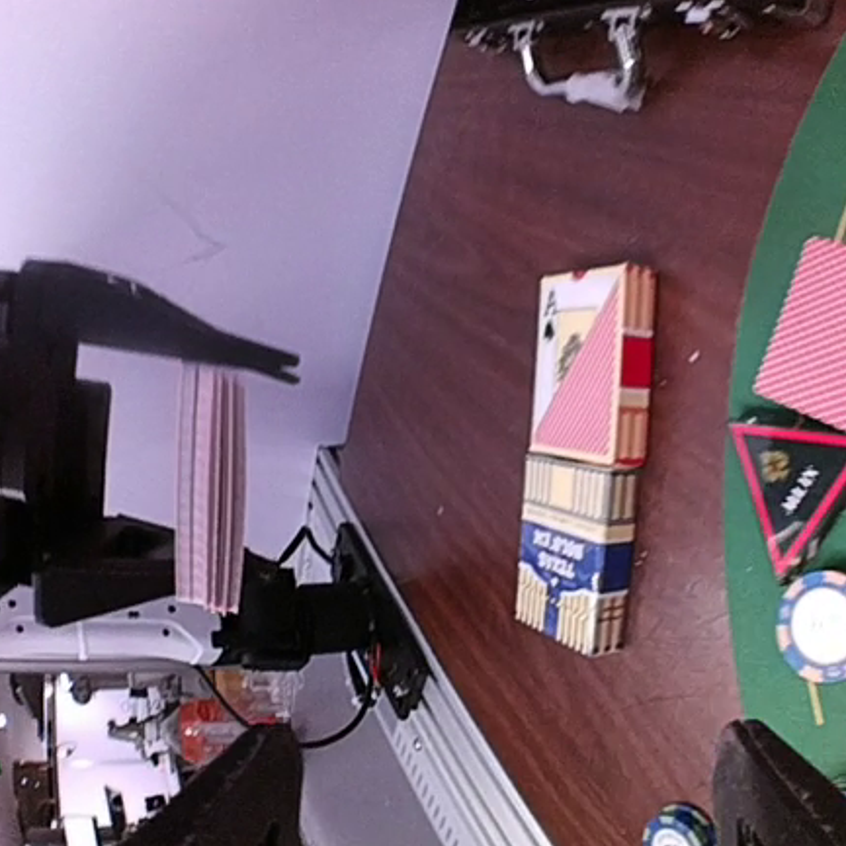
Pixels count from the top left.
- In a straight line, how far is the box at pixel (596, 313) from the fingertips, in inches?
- Estimated at 9.4 in.
